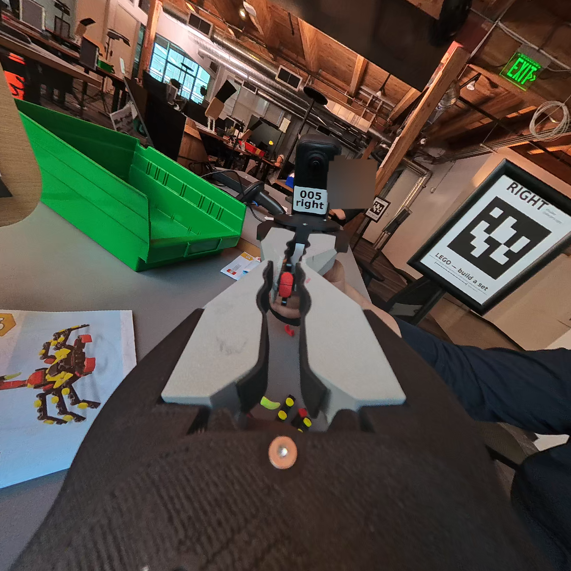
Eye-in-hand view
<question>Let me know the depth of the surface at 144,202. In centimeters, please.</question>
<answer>25.5 cm</answer>
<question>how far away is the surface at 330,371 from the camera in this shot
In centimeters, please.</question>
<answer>7.1 cm</answer>
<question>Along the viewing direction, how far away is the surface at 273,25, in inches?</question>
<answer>194.0 in</answer>
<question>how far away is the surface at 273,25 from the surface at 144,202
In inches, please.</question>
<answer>277.1 in</answer>
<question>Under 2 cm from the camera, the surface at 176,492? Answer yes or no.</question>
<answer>no</answer>
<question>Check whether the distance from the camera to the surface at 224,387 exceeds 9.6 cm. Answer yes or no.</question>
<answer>no</answer>
